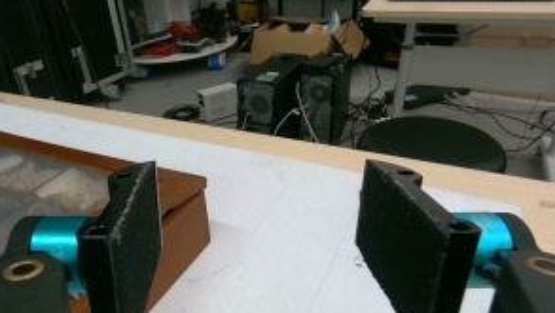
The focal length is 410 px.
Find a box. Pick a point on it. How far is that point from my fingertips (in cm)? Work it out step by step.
Where the fingertips would meet: at (259, 239), depth ≈ 11.2 cm
Box: at (298, 36), depth ≈ 234.6 cm
Forward = object depth - fingertip depth = 234.6 - 11.2 = 223.4 cm
Right of the fingertips ≈ 39.8 cm
Down from the fingertips ≈ -102.5 cm
Distance = √(forward² + right² + down²) = √(223.4² + 39.8² + (-102.5)²) = 249.0 cm
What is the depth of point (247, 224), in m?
0.36
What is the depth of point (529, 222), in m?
0.36
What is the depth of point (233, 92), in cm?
205.1
